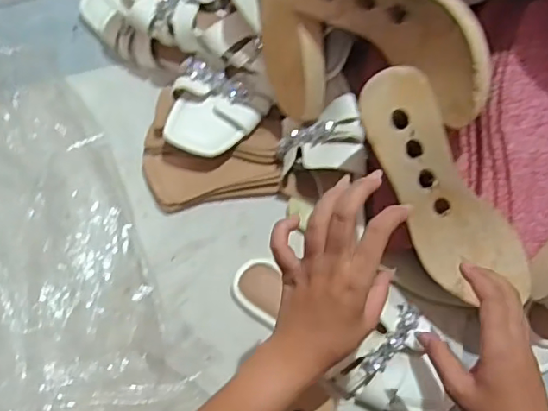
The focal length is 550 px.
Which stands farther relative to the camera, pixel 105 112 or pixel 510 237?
pixel 105 112

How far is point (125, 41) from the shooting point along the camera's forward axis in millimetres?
694

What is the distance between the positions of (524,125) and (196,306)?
0.35 m

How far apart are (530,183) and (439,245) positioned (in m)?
0.10

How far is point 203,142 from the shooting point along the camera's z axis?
0.62 meters

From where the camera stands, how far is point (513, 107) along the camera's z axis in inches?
19.89

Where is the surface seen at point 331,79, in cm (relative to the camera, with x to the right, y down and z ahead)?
(5.8, -12.0, 57.6)

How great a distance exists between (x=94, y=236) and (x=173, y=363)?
170 millimetres

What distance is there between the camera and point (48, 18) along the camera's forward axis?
2.442ft

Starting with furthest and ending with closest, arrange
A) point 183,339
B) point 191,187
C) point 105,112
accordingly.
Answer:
1. point 105,112
2. point 191,187
3. point 183,339

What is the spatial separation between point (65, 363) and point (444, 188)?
39.5cm

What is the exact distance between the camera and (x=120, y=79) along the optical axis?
719mm

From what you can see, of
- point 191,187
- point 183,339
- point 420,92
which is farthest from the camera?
point 191,187

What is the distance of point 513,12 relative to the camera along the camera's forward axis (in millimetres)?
501

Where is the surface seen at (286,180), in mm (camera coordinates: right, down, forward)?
(13, -23, 602)

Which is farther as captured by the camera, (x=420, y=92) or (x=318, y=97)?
(x=318, y=97)

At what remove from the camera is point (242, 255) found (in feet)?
1.92

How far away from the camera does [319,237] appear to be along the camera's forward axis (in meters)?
0.38

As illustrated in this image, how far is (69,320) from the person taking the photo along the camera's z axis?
0.55 meters

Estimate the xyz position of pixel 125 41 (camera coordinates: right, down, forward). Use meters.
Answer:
(-0.174, -0.185, 0.694)

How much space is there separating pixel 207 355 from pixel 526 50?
0.40 metres

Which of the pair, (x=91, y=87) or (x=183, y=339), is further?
(x=91, y=87)

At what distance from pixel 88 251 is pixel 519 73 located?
45.1 cm
